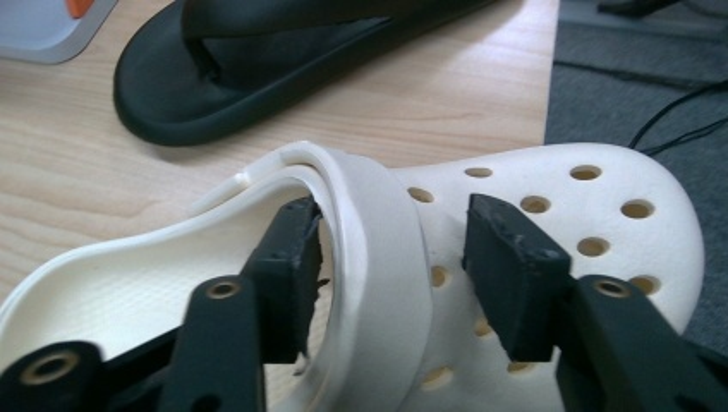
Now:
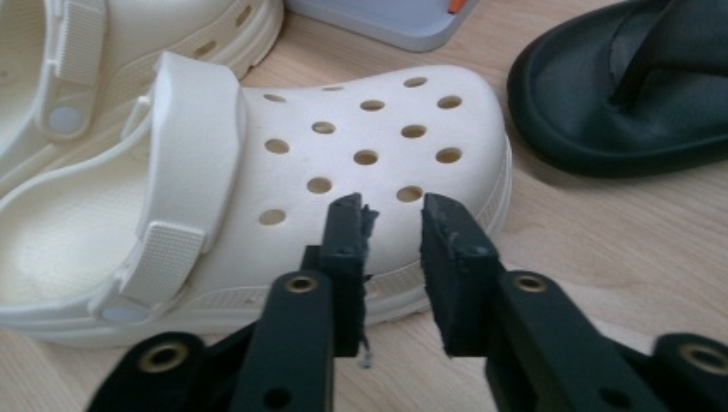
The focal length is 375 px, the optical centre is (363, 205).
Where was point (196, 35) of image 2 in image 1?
out of view
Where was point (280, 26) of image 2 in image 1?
out of view
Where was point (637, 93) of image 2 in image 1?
[214, 62]
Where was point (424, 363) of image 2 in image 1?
hidden
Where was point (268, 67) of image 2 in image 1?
out of view
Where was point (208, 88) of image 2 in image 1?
out of view
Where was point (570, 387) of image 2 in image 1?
on the gripper
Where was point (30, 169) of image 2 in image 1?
out of view
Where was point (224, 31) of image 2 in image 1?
out of view
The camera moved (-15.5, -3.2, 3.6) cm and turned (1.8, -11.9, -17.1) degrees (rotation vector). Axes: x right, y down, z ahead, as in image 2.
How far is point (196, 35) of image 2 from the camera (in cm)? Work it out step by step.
Match in image 1: out of view, so can't triangulate
Depth ≈ 23.1 cm
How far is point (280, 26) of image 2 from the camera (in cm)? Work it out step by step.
Match in image 1: out of view, so can't triangulate
Depth ≈ 28.0 cm
